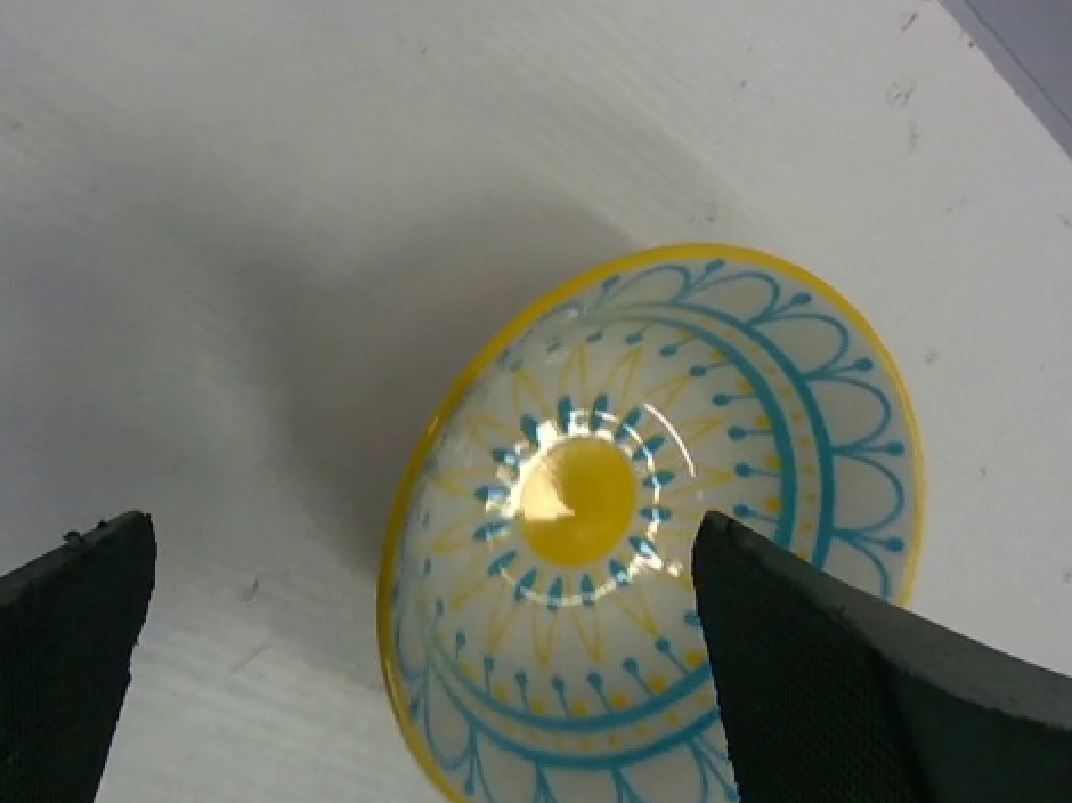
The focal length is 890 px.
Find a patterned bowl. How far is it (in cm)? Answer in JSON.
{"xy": [683, 382], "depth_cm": 20.0}
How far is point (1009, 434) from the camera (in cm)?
26.9
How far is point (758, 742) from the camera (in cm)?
11.7
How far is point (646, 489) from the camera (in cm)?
21.2
